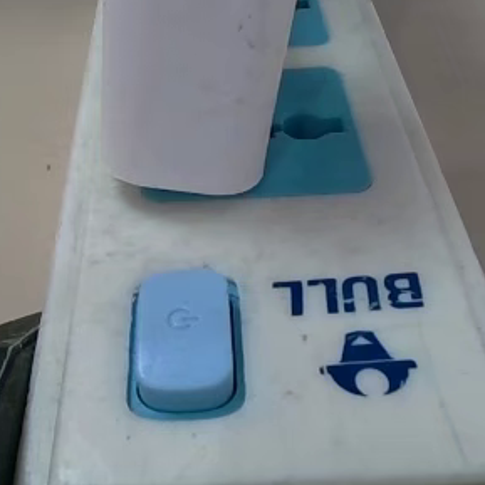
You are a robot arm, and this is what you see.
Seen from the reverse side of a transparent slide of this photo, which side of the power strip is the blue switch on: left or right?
right

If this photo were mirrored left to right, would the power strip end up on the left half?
yes

